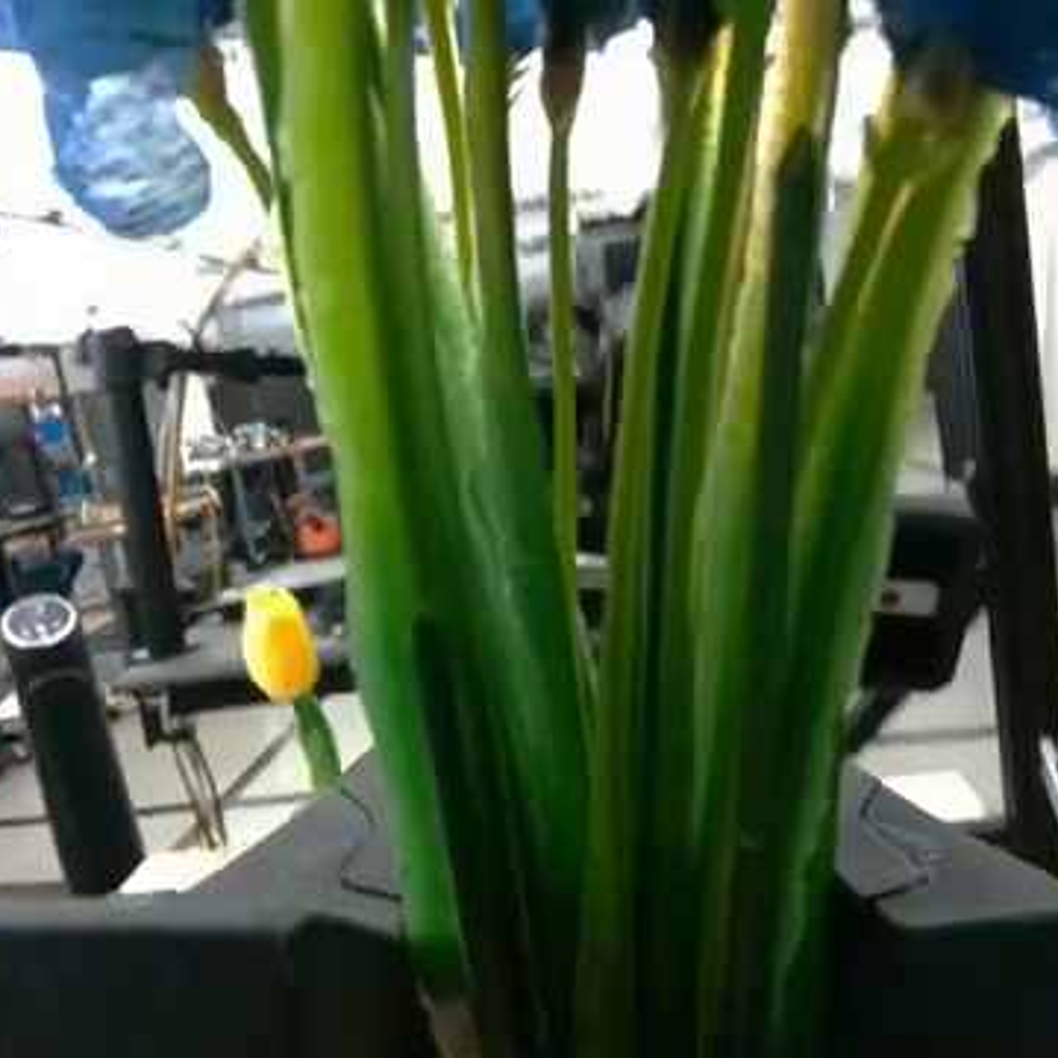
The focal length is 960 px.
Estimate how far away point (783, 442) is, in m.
0.065
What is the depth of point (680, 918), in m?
0.067
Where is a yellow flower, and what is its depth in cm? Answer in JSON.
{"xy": [277, 633], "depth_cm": 41.2}
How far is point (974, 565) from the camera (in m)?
0.288
